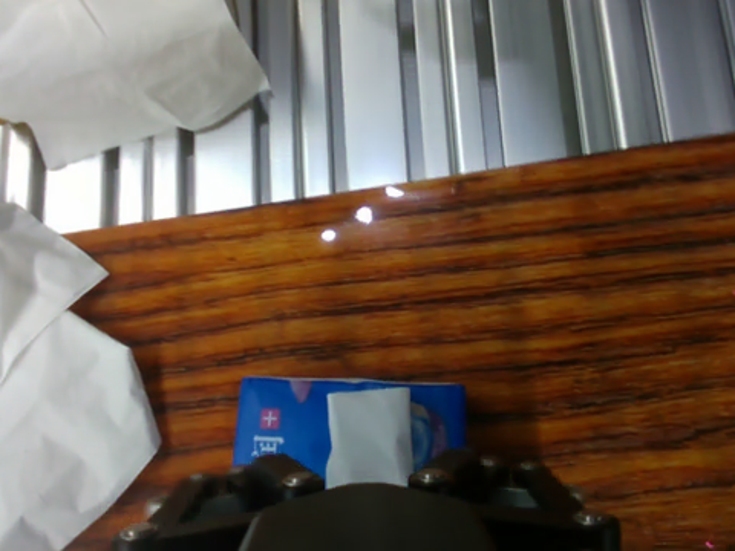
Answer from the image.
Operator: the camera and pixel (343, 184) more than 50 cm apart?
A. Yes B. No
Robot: B. No
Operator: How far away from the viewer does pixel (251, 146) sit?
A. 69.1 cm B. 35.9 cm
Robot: B. 35.9 cm
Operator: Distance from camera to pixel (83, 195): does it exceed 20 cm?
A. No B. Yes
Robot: B. Yes
